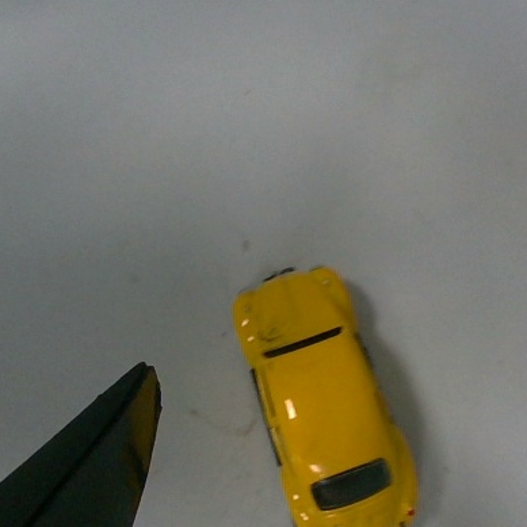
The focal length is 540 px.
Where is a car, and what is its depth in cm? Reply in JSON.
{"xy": [340, 449], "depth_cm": 17.6}
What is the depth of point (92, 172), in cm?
28.2
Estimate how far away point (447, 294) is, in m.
0.242
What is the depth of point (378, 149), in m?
0.283
